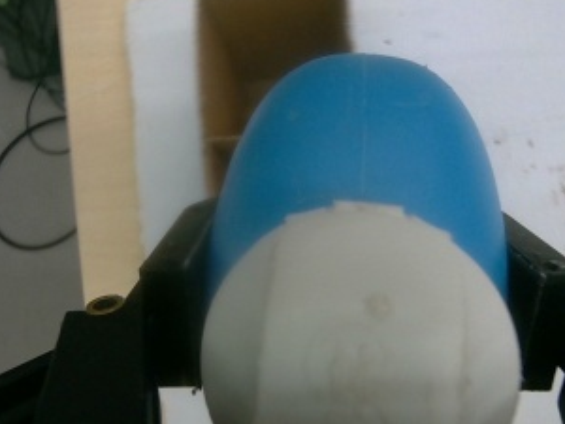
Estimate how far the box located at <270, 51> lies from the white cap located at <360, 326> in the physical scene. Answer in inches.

Estimated: 13.8 in.

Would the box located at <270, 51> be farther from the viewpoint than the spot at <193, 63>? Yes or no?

No

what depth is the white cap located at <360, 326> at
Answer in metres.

Somewhere near 0.053 m.

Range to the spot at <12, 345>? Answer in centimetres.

Around 117.6 cm.

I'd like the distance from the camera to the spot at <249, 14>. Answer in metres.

Maybe 0.302 m.

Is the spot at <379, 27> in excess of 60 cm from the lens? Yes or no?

No

